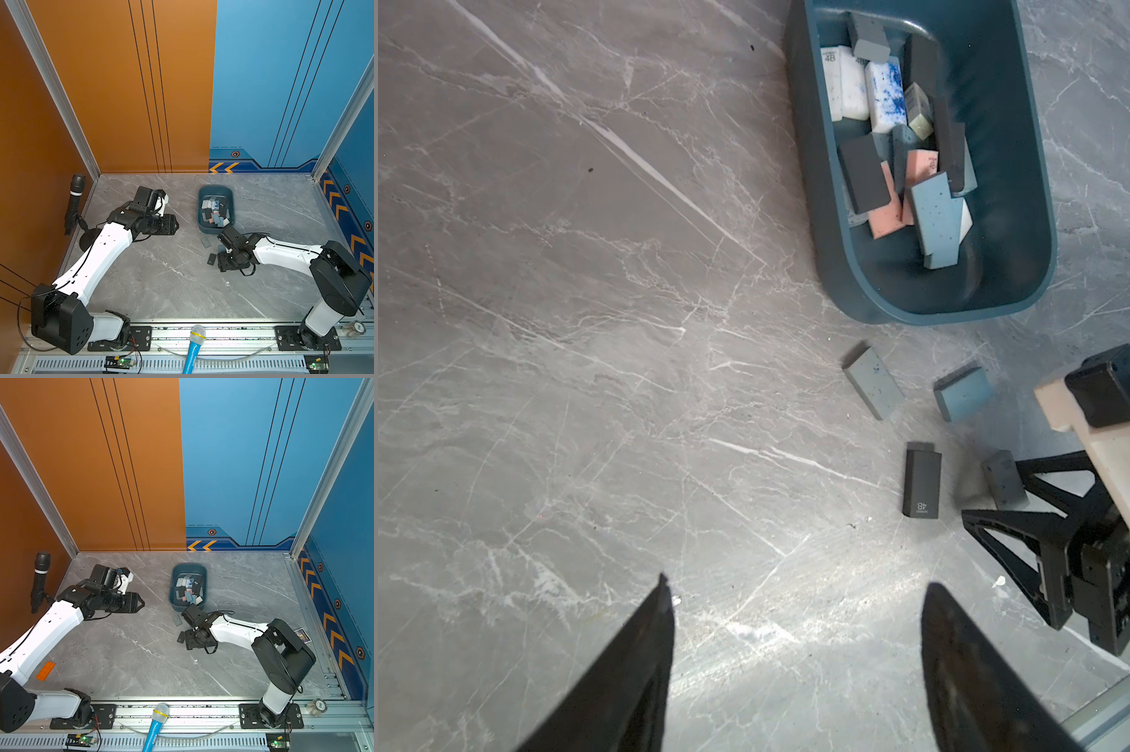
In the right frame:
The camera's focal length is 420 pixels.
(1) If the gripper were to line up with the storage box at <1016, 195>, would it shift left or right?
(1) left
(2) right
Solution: 2
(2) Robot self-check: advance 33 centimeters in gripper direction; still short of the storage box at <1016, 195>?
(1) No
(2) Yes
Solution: 1
